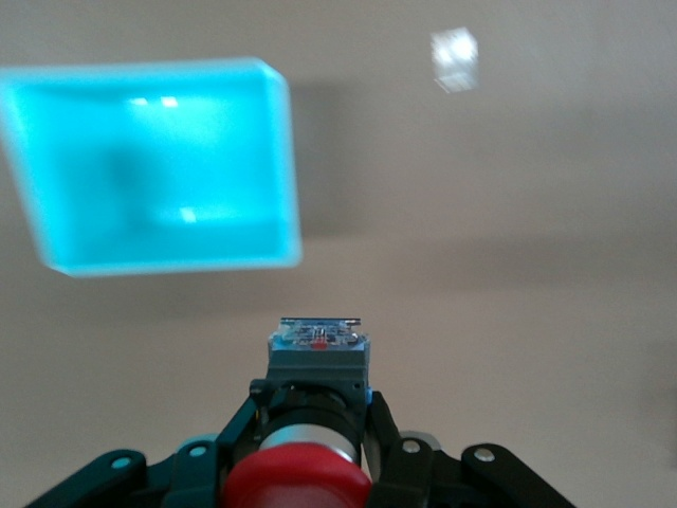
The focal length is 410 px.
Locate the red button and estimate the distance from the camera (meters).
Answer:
[298,479], 0.093 meters

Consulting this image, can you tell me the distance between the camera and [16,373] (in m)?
0.342

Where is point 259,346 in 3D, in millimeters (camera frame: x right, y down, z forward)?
(-68, 73, 341)

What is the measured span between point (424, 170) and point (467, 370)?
179 millimetres

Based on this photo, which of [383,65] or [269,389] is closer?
[269,389]

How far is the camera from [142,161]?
287mm

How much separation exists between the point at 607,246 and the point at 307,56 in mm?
268

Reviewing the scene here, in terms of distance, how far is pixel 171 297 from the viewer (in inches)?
12.74

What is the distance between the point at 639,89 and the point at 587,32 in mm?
56

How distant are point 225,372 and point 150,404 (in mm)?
76

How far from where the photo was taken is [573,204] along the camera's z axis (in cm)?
30.8

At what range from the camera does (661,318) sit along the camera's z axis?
344 mm

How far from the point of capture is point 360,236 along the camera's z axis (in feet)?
1.022

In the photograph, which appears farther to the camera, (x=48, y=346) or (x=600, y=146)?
(x=48, y=346)

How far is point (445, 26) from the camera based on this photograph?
0.869 feet

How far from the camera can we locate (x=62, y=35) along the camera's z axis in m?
0.260

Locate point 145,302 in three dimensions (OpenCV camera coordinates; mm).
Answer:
(-156, 35, 324)

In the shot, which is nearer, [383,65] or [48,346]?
[383,65]
